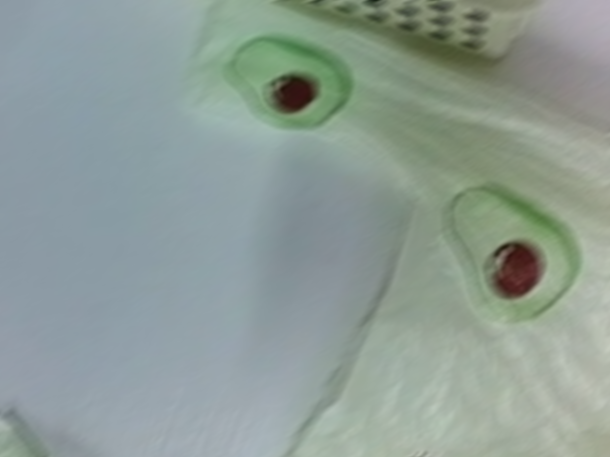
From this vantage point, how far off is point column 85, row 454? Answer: About 29.1 centimetres.
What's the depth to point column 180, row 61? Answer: 31.5 centimetres or so.
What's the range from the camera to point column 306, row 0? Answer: Depth: 28.9 centimetres.
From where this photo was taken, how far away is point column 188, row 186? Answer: Approximately 30.3 centimetres.
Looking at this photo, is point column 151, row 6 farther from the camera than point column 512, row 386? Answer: Yes.
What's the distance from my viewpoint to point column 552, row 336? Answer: Depth: 25.3 centimetres.
